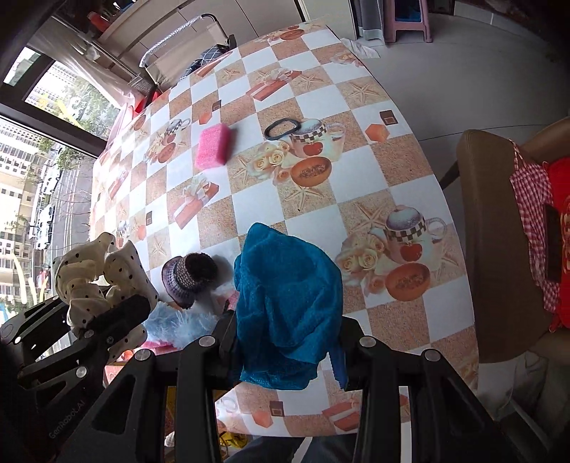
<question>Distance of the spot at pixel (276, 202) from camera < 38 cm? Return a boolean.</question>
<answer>True</answer>
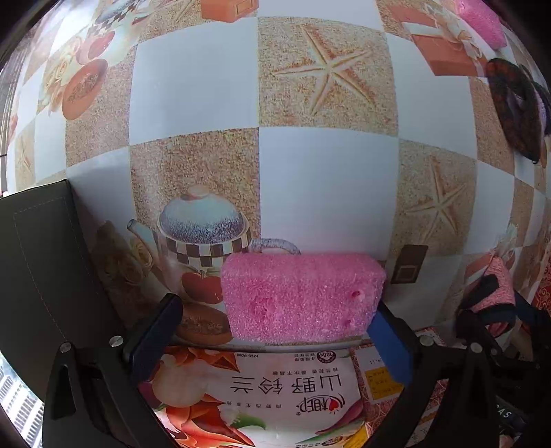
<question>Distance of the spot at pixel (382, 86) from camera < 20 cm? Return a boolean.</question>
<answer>True</answer>
